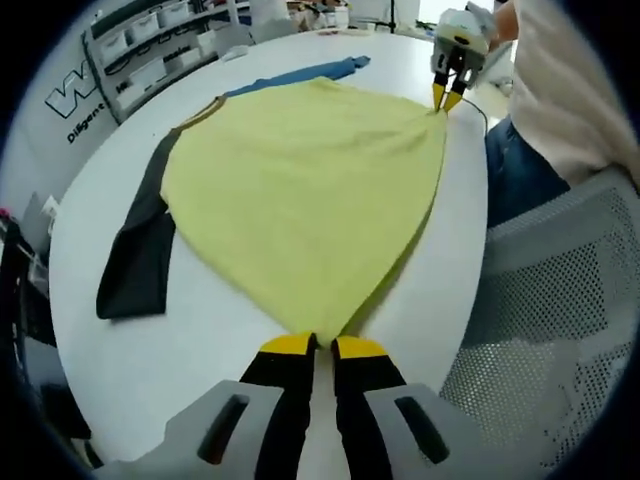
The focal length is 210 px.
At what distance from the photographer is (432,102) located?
0.291 metres

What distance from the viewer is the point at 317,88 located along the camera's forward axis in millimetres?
311

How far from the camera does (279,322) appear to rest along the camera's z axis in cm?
13.8

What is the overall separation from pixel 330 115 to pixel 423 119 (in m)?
0.136

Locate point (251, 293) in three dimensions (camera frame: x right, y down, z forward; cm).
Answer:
(-5.3, 3.9, 14.5)

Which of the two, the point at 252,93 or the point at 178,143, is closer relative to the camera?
the point at 178,143

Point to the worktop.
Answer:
(130, 360)

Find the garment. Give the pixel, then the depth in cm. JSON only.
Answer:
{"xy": [300, 190], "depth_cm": 18.7}

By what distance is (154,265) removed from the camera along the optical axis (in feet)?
0.521

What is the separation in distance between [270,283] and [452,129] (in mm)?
322

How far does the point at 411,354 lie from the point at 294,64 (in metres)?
0.652

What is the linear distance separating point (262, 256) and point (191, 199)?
0.373 feet

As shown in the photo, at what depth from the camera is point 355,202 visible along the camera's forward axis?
17.9cm

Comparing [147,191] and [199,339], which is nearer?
[199,339]

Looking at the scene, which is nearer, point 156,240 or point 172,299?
point 172,299

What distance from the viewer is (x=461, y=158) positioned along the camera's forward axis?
8.46 inches

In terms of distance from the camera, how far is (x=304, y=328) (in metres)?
0.128

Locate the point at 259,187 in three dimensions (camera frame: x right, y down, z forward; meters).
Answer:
(-0.062, -0.050, 0.192)

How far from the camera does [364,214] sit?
0.566 feet
